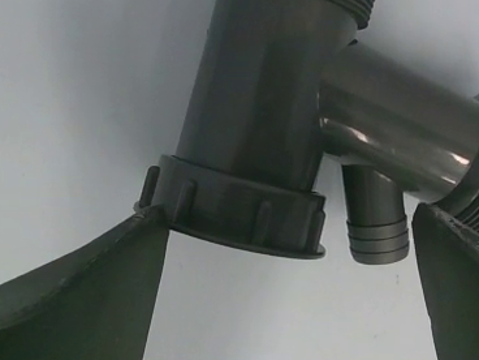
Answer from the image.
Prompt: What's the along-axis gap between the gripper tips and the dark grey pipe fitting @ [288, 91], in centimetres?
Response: 2.6 centimetres.

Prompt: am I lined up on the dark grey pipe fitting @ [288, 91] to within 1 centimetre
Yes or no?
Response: No.

